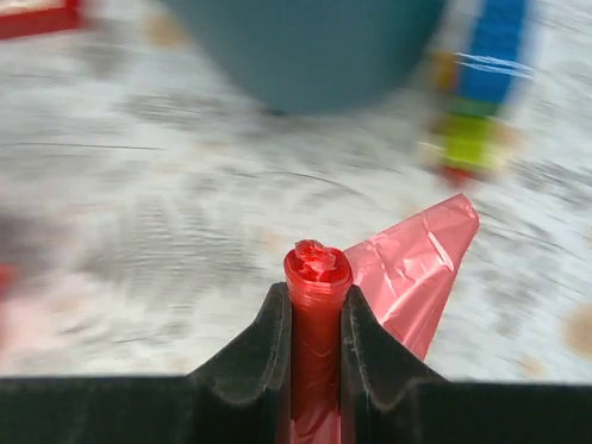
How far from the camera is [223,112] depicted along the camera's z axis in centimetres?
40.5

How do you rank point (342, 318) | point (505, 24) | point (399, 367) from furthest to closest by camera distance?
point (505, 24) → point (342, 318) → point (399, 367)

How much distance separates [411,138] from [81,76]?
0.982 ft

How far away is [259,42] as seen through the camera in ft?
0.809

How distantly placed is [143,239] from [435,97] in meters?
0.267

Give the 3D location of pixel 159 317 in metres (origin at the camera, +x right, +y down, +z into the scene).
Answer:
(-0.111, 0.078, 0.385)

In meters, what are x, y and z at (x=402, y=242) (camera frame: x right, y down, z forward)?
(0.045, 0.009, 0.196)

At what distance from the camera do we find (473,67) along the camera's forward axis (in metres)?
0.246

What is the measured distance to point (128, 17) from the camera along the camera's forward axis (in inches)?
17.20

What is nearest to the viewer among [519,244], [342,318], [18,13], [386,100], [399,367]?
[399,367]

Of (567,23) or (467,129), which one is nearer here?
(467,129)

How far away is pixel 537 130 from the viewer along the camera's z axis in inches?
14.00

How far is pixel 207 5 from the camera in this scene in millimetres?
220

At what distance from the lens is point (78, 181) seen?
0.419 m

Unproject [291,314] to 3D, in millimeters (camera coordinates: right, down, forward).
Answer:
(-1, 23, 118)

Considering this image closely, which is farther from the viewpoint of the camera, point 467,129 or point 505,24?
point 467,129

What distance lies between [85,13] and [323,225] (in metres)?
0.288

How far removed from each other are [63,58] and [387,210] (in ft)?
1.067

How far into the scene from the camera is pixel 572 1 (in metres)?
0.367

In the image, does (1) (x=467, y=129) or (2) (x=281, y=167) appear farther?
(2) (x=281, y=167)

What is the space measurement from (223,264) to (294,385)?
0.268 meters

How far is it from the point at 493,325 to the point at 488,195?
99mm

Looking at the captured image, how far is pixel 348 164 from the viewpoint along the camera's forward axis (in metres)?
0.378
